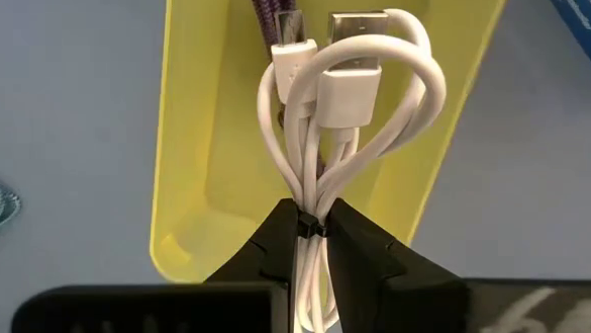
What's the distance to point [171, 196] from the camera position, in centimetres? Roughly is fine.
18 cm, roughly.
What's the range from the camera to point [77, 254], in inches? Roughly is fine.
That's 10 in.
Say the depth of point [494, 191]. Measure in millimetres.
Maybe 211 mm.
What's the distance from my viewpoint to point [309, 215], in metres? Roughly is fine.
I'd say 0.10 m.
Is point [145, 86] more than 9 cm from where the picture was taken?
yes
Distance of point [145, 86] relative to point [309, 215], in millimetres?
That's roughly 162 mm.
